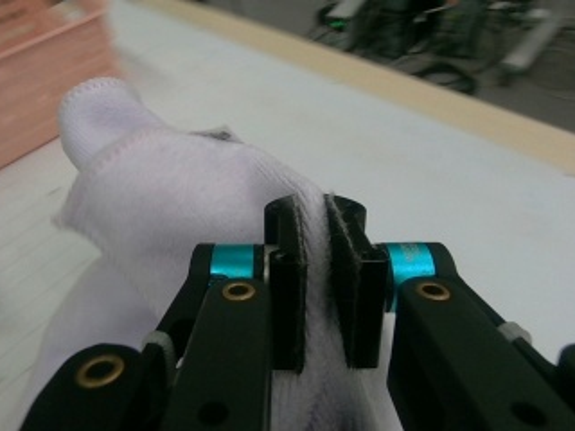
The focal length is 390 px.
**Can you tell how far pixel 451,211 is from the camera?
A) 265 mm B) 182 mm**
A

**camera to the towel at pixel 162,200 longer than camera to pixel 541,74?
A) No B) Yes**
A

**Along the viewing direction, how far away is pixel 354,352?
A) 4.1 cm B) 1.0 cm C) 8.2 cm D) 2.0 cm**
C

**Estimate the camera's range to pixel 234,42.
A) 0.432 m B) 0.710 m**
A

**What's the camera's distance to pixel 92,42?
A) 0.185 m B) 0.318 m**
B

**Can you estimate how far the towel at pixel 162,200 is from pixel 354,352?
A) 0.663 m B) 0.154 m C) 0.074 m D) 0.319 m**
C

